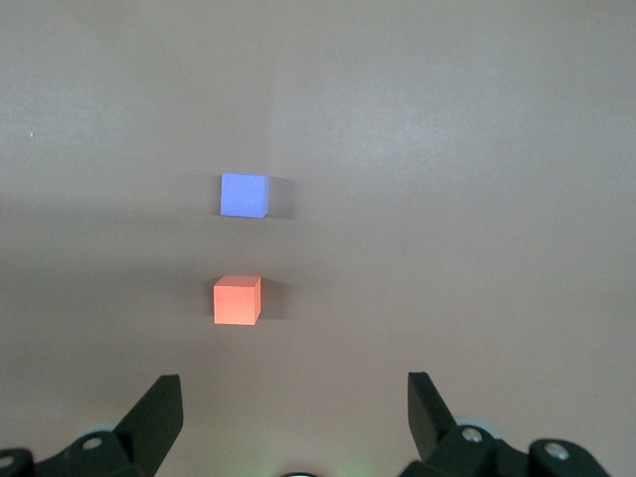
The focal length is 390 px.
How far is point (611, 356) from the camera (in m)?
0.66
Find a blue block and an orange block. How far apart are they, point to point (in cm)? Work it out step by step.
Blue block: pixel (243, 191), depth ≈ 55.2 cm
Orange block: pixel (237, 293), depth ≈ 58.1 cm
Offset in the image plane ≈ 15.2 cm
Depth offset = 58.1 - 55.2 = 2.9 cm
Total distance = sqrt(offset in the image plane^2 + depth offset^2) = sqrt(15.2^2 + 2.9^2) = 15.5 cm
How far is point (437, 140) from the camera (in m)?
0.59
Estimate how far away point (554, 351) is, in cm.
65.5
